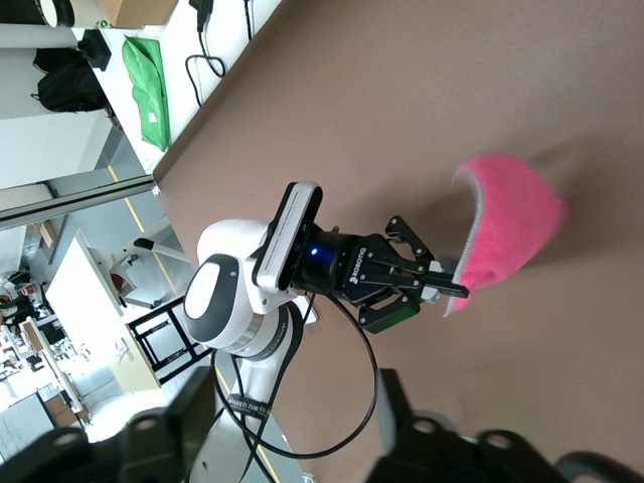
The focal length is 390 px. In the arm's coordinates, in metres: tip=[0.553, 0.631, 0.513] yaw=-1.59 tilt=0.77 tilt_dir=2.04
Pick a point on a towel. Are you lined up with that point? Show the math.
Towel: pixel (509, 225)
Going straight down, the gripper lands at: (534, 183)
Gap right in the image ≈ 0.000 m
Gap up in the image ≈ -0.029 m
Image right, in the arm's axes = (cos(yaw), sin(yaw)) = (cos(-1.59), sin(-1.59)) = (-0.019, -1.000)
Image up, in the arm's axes = (-sin(yaw), cos(yaw)) = (1.000, -0.019)
Move = gap right · image right + gap up · image up = 0.000 · (-0.019, -1.000) + (-0.029) · (1.000, -0.019) = (-0.029, 0.001) m
New position = tip + move = (0.553, 0.631) + (-0.029, 0.001) = (0.524, 0.632) m
Length of the move = √((-0.029)² + 0.001²) = 0.029 m
Lined up (within 0.02 m)? 0.029 ≥ 0.02, so no
